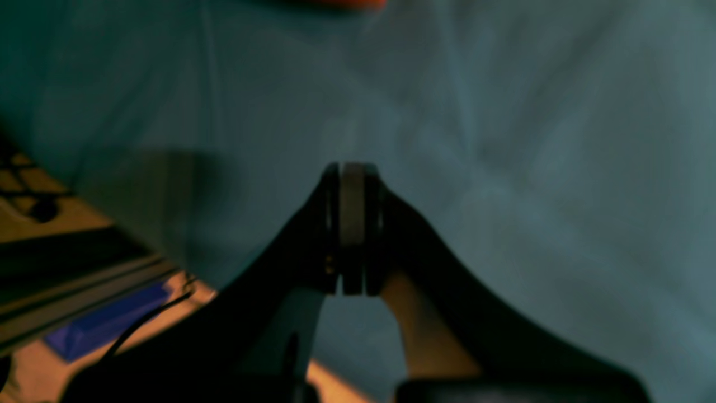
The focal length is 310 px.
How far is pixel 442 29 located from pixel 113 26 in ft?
0.664

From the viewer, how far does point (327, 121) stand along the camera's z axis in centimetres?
18.6

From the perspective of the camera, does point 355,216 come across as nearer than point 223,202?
Yes

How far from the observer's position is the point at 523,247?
0.186 m

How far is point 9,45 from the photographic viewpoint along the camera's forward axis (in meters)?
0.186

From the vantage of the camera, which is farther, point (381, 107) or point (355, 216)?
point (381, 107)

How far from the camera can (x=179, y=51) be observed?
18.7 cm

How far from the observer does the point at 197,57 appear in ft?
0.611

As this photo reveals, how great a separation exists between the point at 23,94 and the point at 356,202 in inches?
9.36

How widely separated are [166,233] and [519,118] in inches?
8.94

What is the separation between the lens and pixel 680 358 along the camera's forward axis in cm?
18.6

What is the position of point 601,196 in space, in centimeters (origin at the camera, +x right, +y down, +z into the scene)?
(14.8, -0.4, 18.7)

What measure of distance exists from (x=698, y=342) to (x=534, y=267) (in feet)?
0.377

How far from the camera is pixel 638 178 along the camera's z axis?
0.187 m

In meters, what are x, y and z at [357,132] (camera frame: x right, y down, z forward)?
(-0.001, -0.042, 0.186)

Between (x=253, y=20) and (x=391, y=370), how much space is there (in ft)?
0.754

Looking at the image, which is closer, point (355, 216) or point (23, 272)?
point (355, 216)

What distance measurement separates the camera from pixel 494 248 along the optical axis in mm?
186

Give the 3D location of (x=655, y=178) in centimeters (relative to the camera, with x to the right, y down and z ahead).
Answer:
(18.3, -1.5, 18.7)

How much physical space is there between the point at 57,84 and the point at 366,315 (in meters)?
0.238

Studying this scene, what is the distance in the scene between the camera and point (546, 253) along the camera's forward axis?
7.34 inches
